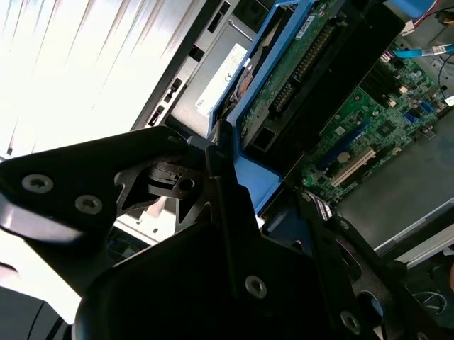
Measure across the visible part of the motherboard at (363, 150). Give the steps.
Real size ≈ 24.3 cm
Edge pixels: (324, 199), (426, 73)
Size in the image = √((426 − 324)² + (199 − 73)²) = 162 px
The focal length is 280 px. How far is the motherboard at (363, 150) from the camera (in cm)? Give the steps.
Distance from the camera = focal length × real size ÷ size in the image = 280 × 24.3 ÷ 162 = 42.0 cm
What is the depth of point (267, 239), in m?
0.088
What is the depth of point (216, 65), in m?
0.265
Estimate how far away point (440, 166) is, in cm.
37.7
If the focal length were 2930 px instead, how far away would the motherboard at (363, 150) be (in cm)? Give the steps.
Distance from the camera = focal length × real size ÷ size in the image = 2930 × 24.3 ÷ 162 = 439.5 cm
